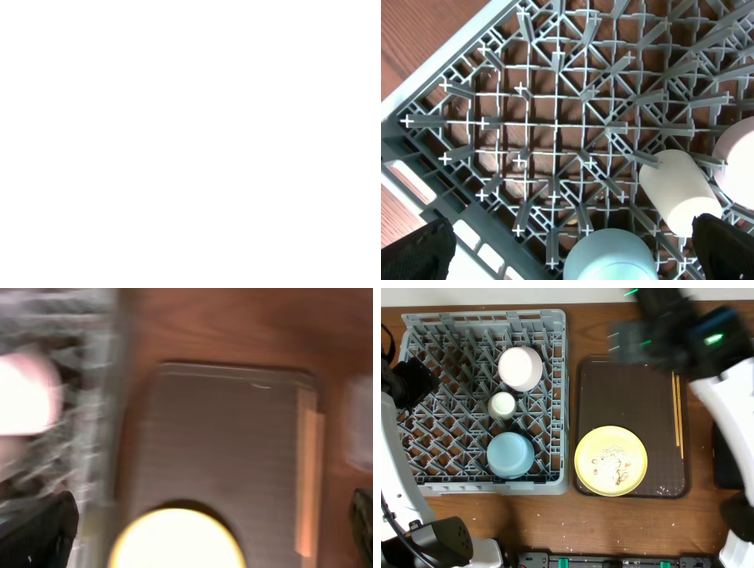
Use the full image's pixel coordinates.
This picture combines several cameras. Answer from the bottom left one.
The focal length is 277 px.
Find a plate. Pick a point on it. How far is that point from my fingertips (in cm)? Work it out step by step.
Where the fingertips would meet: pixel (206, 514), depth ≈ 9.5 cm
Plate: pixel (171, 538), depth ≈ 40.7 cm
Ahead = object depth - fingertip depth = 40.7 - 9.5 = 31.2 cm
Right of the fingertips ≈ -5.2 cm
Down from the fingertips ≈ 15.0 cm
Total distance = √(ahead² + right² + down²) = √(31.2² + (-5.2)² + 15.0²) = 35.0 cm
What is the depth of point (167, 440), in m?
0.44
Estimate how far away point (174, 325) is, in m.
0.48
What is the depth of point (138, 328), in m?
0.48
